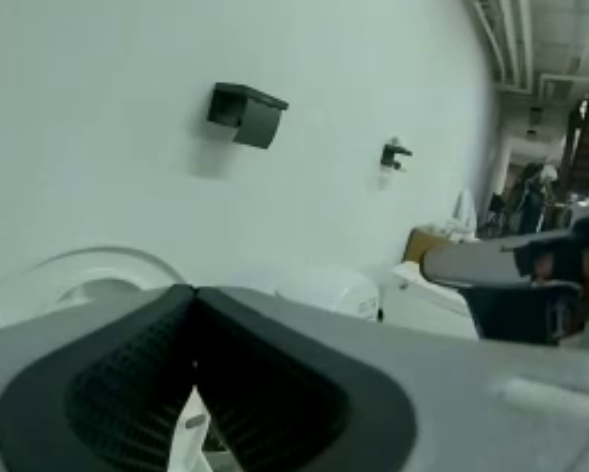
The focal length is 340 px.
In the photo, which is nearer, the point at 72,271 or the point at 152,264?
the point at 72,271

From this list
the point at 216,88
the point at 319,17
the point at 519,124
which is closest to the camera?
the point at 216,88

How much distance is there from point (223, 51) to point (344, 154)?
0.768 m

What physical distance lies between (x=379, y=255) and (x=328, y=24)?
55.66 inches

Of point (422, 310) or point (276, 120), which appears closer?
point (276, 120)

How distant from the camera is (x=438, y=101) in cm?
232.8

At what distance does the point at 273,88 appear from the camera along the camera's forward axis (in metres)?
0.945

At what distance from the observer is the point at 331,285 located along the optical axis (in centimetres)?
104.4

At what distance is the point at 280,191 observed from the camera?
1141mm

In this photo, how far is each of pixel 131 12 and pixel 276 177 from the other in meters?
0.669

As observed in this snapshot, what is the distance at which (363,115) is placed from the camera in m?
1.442

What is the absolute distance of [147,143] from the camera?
0.687 meters

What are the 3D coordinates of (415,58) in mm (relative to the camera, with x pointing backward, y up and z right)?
(-1790, 934, 727)

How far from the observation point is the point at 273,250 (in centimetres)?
123.0

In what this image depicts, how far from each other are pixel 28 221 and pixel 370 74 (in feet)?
4.484

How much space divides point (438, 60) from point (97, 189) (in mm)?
2301

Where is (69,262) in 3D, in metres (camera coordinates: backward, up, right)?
(-0.338, -0.043, -0.240)

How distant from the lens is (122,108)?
605 mm

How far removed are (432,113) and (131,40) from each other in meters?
2.144

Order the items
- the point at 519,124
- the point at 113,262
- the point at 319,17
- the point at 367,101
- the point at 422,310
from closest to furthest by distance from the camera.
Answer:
the point at 113,262 < the point at 319,17 < the point at 367,101 < the point at 422,310 < the point at 519,124

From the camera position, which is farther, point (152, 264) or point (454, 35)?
point (454, 35)

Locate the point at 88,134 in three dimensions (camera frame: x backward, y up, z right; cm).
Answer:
(-57.0, 18.2, -39.6)

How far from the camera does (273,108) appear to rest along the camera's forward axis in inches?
32.18
